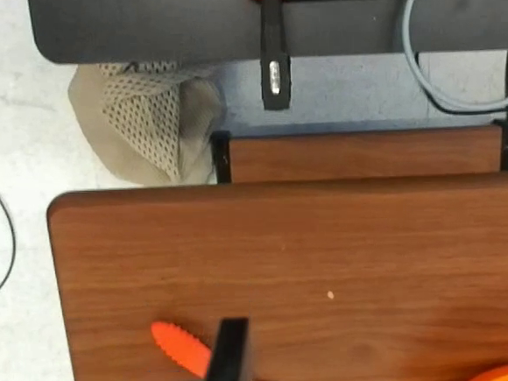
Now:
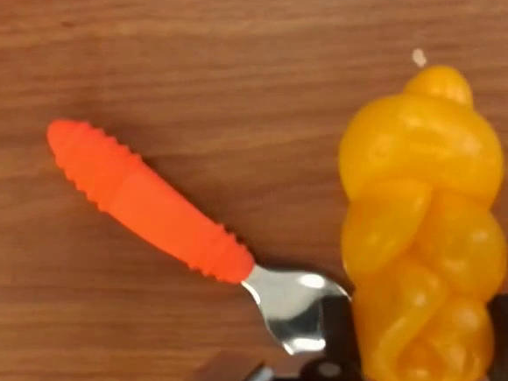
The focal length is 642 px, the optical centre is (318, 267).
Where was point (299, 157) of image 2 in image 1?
[273, 335]
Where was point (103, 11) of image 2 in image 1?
[180, 273]
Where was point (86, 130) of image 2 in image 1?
[172, 328]
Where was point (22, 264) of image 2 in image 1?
out of view
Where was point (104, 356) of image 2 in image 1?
out of view
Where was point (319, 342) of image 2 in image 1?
out of view
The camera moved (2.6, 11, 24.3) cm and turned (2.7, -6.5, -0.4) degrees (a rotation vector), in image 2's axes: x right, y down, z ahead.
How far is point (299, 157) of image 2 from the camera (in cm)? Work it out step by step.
Match in image 1: (273, 335)
Lens distortion: small
Corrected for the turn = (273, 335) rotated by (-2.7, 6.5, 0.4) degrees = (345, 366)
Parallax in y = 366 - 157 = 209 px
Pixels from centre = 366 - 267 = 99 px
Depth = (focal length · move down - pixels from centre · move ahead) / parallax = (642 · 11 - 99 · 24.3) / 209 = (7062 - 2405.7) / 209 = 4656.3 / 209 = 22.3 cm
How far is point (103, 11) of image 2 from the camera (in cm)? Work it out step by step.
Match in image 1: (180, 273)
Lens distortion: small
Corrected for the turn = (180, 273) rotated by (-2.7, 6.5, 0.4) degrees = (254, 302)
Parallax in y = 302 - 11 = 291 px
Pixels from centre = 302 - 267 = 35 px
Depth = (focal length · move down - pixels from centre · move ahead) / parallax = (642 · 11 - 35 · 24.3) / 291 = (7062 - 850.5) / 291 = 6211.5 / 291 = 21.3 cm
